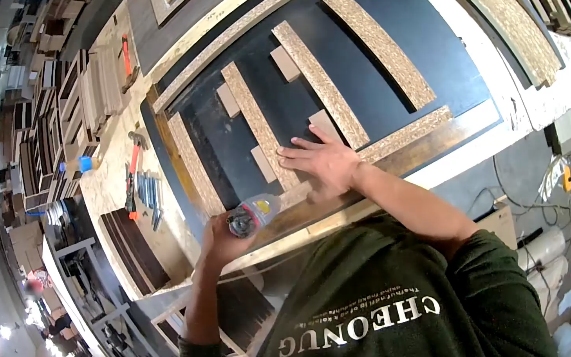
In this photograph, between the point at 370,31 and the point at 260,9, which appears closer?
the point at 370,31

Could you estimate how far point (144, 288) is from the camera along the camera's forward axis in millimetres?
650

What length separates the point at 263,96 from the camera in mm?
486

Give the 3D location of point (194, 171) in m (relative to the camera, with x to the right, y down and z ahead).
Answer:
(-0.224, -0.019, 0.564)

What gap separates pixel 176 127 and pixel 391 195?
522 millimetres

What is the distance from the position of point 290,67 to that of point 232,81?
13.2 cm

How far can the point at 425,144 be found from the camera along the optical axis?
38.5 centimetres

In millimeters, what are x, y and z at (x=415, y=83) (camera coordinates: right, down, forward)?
(234, -179, 372)

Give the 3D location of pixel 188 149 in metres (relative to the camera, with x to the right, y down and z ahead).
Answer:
(-0.243, -0.074, 0.563)

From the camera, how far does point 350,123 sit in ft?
1.40

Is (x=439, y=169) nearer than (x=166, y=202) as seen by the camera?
Yes

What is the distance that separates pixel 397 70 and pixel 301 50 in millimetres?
193

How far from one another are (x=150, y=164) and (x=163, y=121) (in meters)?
0.17

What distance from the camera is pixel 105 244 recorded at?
2.935 ft

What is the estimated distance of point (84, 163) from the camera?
0.75 metres

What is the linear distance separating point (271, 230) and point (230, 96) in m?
0.31

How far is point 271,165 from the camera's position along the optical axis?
0.49 m

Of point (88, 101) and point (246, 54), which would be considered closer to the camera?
point (246, 54)

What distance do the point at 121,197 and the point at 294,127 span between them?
730 millimetres

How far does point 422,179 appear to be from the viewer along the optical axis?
43.0cm

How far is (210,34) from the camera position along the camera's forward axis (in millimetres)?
515
